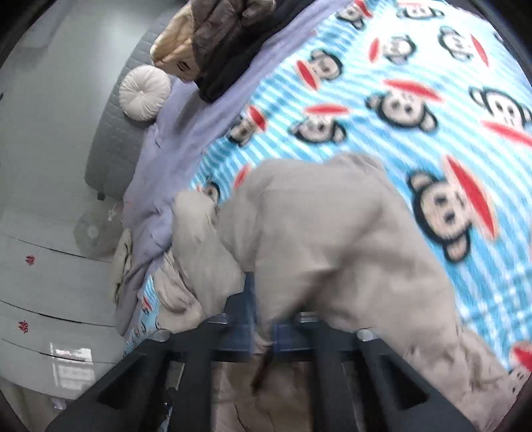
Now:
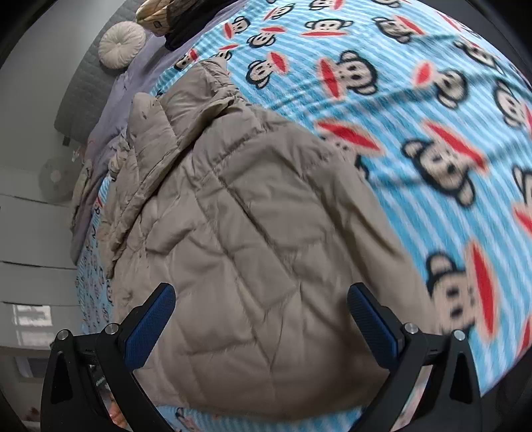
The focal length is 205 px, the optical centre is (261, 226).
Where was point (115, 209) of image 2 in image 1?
hidden
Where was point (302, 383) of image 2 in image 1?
out of view
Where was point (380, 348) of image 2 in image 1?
on the gripper
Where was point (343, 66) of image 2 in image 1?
out of view
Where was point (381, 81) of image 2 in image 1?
out of view
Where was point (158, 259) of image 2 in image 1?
out of view
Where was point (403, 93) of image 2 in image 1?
out of view
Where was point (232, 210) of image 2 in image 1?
out of view
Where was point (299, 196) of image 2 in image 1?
out of view
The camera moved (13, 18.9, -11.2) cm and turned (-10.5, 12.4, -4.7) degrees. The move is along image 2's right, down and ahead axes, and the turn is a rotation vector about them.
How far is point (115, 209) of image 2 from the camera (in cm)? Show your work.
Match in image 1: hidden, so can't triangulate
Depth by eye: about 34.1 cm
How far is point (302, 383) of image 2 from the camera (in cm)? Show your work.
Match in image 1: out of view, so can't triangulate
Depth by eye: about 11.0 cm
